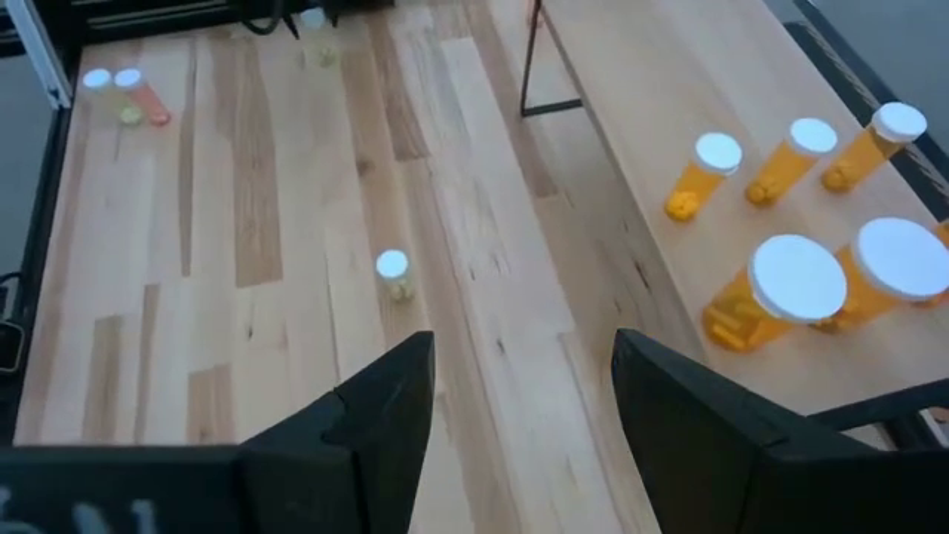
Answer left or right: which side of the white cap near x=900, y=254 is the hand on in the photo?
Answer:
left
Which horizontal side of the robot's hand does the small orange medicine bottle near x=786, y=291 occupy in the photo?
Answer:
right
